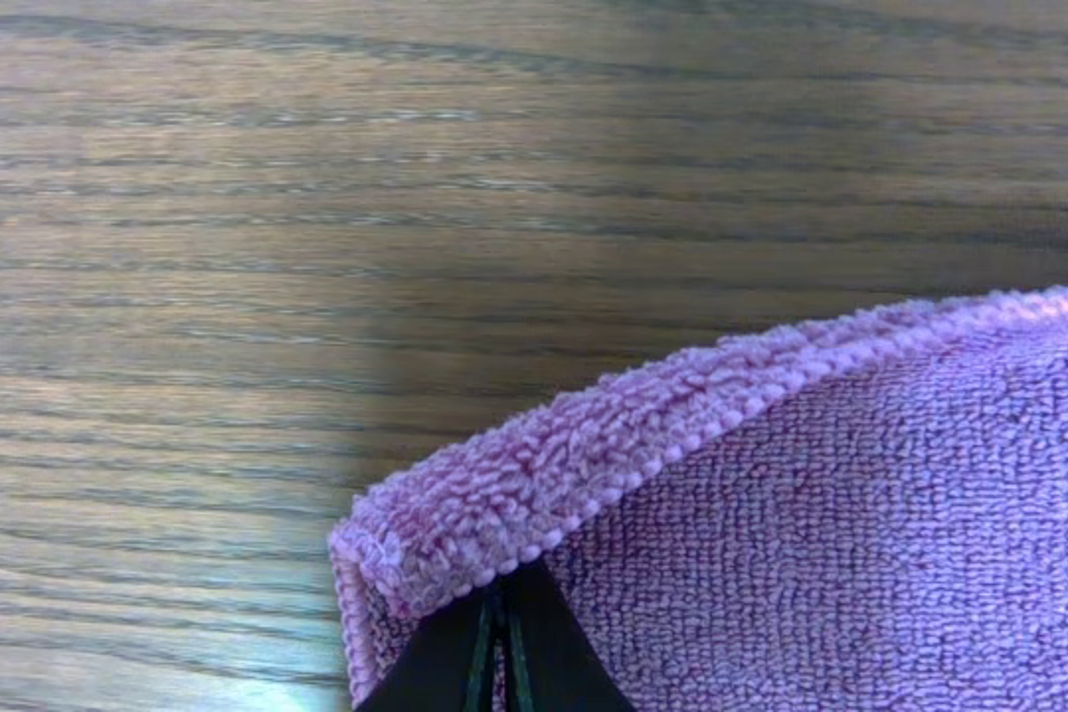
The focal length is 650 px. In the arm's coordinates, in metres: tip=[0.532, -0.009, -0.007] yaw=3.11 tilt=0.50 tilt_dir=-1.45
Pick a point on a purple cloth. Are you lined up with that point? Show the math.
Purple cloth: pixel (813, 505)
Where the gripper would land: (491, 577)
Offset right in the picture ≈ 0.046 m
Offset up in the picture ≈ 0.013 m
Picture right, in the arm's axes = (cos(yaw), sin(yaw)) = (cos(3.11), sin(3.11)) = (-1.000, 0.032)
Picture up, in the arm's axes = (-sin(yaw), cos(yaw)) = (-0.032, -1.000)
Move = offset right × picture right + offset up × picture up = 0.046 × (-1.000, 0.032) + 0.013 × (-0.032, -1.000) = (-0.046, -0.012) m
Target = tip + move = (0.532, -0.009) + (-0.046, -0.012) = (0.486, -0.021) m
Distance to move = √((-0.046)² + (-0.012)²) = 0.048 m
Lined up (within 0.02 m)? 0.048 ≥ 0.02, so no
